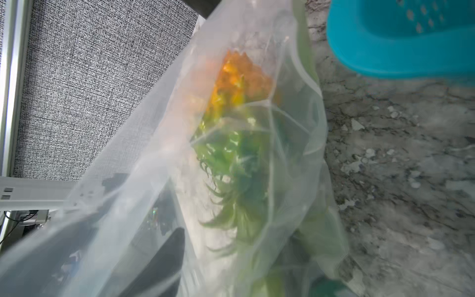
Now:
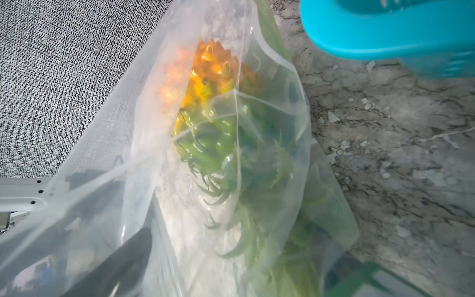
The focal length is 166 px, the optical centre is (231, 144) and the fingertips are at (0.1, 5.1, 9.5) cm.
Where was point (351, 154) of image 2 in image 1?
[377, 162]
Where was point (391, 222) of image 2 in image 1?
[422, 233]
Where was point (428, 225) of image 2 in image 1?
[464, 239]
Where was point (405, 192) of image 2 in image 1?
[437, 203]
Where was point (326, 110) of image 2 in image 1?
[349, 117]
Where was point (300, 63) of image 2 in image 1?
[322, 71]
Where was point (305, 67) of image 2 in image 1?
[327, 75]
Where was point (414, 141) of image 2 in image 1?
[446, 151]
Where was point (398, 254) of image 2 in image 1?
[430, 267]
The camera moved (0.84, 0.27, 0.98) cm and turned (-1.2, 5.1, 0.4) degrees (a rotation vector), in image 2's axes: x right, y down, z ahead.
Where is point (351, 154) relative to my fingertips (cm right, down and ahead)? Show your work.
In image 1: (377, 162)
Lens distortion: small
Without the rotation = (377, 162) rotated by (1.2, -5.1, -0.4) degrees = (352, 156)
Shift in y = 156 − 154 = 2 px, too small to triangulate
Depth ≈ 13.9 cm
Right of the camera = (x − centre x) × depth ÷ focal length = (351 − 231) × 13.9 ÷ 166 = 10.0 cm
Down from the camera = (y − centre y) × depth ÷ focal length = (154 − 144) × 13.9 ÷ 166 = 0.8 cm
From the fingertips = (right, down, depth) − fingertips = (10.0, 0.8, 13.9) − (0.1, 5.1, 9.5) = (9.9, -4.3, 4.4) cm
Is that point where the fingertips would close? no
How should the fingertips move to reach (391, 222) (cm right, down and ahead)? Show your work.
In image 1: (422, 233)
Lens distortion: small
Without the rotation = (422, 233) rotated by (1.2, -5.1, -0.4) degrees = (390, 220)
Shift in y = 220 − 222 = -2 px, too small to triangulate
Depth ≈ 11.6 cm
Right of the camera ≈ 11.2 cm
Down from the camera ≈ 5.1 cm
From the fingertips = (right, down, depth) − fingertips = (11.2, 5.1, 11.6) − (0.1, 5.1, 9.5) = (11.1, 0.0, 2.1) cm
Is that point where the fingertips would close? no
